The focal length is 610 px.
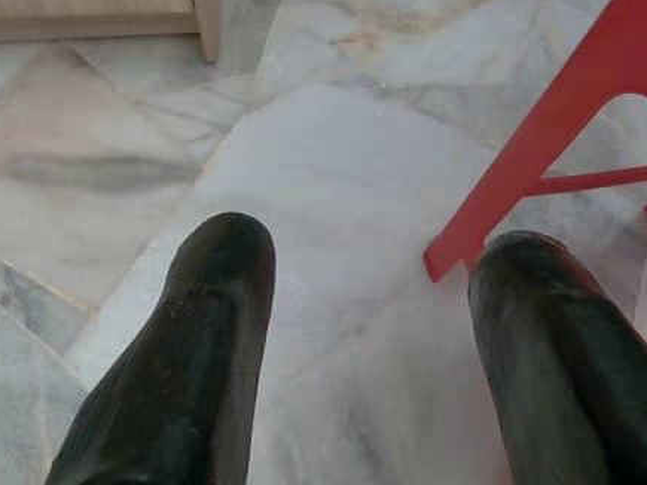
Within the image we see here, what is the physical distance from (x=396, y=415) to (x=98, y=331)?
0.340 metres

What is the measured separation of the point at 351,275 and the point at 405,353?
4.30 inches

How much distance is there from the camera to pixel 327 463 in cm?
61.0

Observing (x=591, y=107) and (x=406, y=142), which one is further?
(x=406, y=142)

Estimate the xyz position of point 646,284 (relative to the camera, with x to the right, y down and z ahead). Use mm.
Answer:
(385, 51, 710)

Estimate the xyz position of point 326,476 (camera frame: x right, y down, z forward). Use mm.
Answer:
(3, 235, 604)

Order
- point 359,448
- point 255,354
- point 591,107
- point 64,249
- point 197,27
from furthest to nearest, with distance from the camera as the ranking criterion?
1. point 197,27
2. point 64,249
3. point 359,448
4. point 591,107
5. point 255,354

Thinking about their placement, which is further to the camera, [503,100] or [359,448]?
[503,100]

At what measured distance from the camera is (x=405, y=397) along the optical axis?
0.641 meters

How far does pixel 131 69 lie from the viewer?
0.852m

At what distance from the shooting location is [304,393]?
64.2cm

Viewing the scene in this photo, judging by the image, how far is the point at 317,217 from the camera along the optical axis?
74.3 centimetres

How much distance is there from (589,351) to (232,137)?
0.762 m

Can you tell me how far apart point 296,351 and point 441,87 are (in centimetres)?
43.4

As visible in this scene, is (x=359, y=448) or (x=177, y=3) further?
(x=177, y=3)

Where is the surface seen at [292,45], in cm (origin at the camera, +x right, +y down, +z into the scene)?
(-4.6, -28.8, 87.6)

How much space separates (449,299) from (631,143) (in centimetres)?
35.8

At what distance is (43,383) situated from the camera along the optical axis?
649 mm

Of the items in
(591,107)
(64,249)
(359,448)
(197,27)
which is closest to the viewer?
(591,107)

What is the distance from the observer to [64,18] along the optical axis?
78.0 cm

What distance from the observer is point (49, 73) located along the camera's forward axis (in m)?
0.847

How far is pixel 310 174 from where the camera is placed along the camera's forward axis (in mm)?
773

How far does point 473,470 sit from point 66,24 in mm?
742
